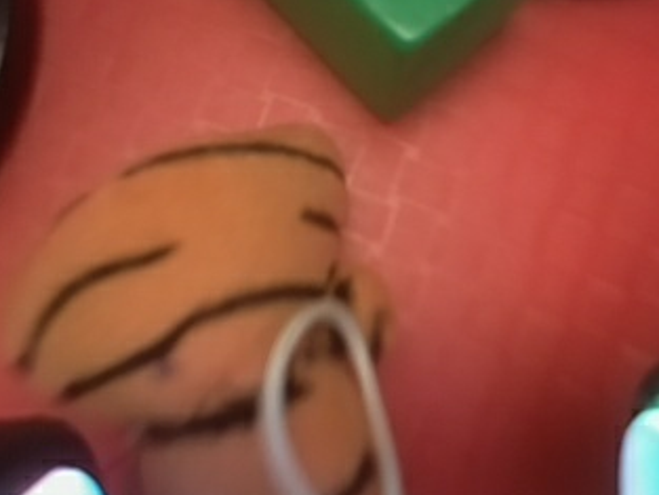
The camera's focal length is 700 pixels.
closest to lens, the spot at (302, 203) or the spot at (577, 281) - The spot at (302, 203).
the spot at (247, 253) depth (from camera) - 2.9 in.
measured depth of the spot at (384, 70) - 3.7 in.
the spot at (278, 171) camera depth - 3.2 in.
3D dist the spot at (323, 485) to the spot at (577, 281) - 2.3 in.
